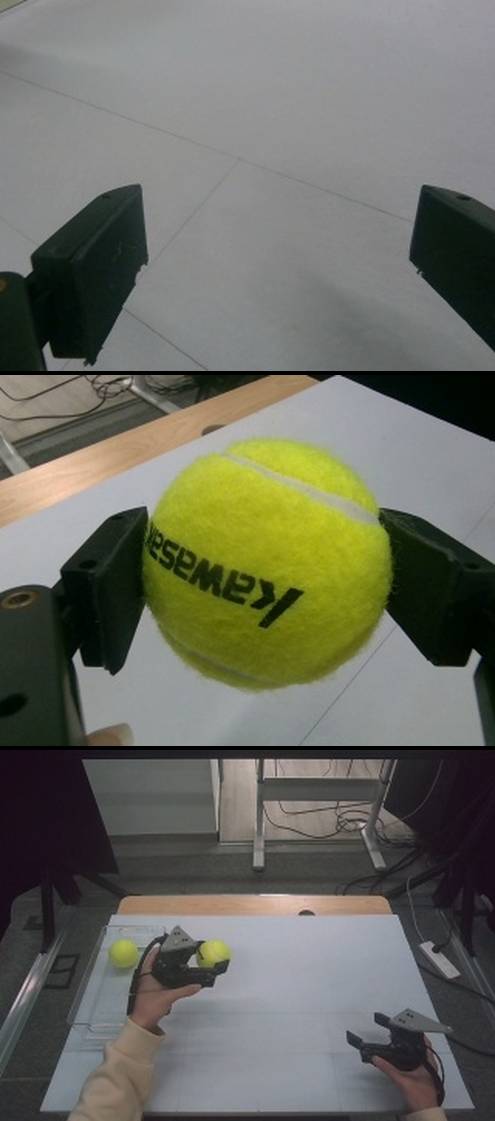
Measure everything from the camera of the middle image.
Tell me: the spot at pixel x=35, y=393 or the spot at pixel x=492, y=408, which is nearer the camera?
The spot at pixel x=492, y=408.
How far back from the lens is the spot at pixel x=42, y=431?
161.3 centimeters.
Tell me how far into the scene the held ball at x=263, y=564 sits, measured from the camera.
7.9 centimeters.
